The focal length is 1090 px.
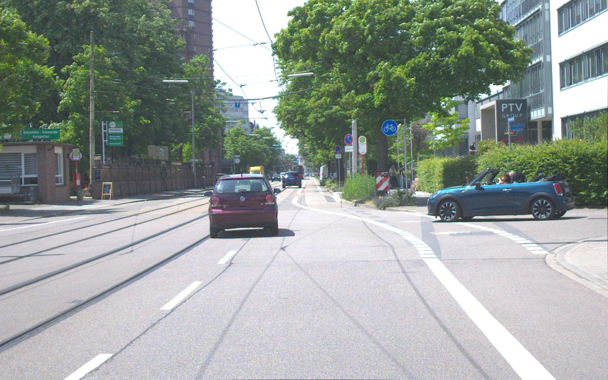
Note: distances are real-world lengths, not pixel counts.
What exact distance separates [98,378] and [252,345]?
78.3 inches

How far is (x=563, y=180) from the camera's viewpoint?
2771 centimetres

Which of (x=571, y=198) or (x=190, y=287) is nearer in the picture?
(x=190, y=287)

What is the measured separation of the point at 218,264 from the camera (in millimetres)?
18438

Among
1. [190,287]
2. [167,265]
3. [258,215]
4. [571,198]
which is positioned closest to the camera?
[190,287]

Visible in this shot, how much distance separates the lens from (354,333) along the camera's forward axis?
1059 cm

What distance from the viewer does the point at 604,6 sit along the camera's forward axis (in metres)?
54.4

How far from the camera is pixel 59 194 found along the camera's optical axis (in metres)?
60.8

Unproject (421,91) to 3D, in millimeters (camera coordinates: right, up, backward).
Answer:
(4449, 3484, -40229)

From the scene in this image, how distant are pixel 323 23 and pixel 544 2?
25.9 meters

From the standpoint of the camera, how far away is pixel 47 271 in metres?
18.0

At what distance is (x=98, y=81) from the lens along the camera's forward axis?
246ft

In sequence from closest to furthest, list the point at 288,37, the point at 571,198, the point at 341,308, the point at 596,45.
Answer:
the point at 341,308 → the point at 571,198 → the point at 288,37 → the point at 596,45

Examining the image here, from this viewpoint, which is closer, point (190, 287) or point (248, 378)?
point (248, 378)

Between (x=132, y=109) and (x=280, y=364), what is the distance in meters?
69.3

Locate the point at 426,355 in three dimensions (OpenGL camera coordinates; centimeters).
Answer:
(107, -144, -929)

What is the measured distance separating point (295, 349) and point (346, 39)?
33722 mm

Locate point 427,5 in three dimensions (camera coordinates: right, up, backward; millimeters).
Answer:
(5095, 7303, -44097)

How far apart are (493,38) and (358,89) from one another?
18.7 feet

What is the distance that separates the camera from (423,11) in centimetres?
4373

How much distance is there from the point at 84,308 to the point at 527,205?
57.0 ft

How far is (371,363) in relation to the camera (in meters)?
8.98
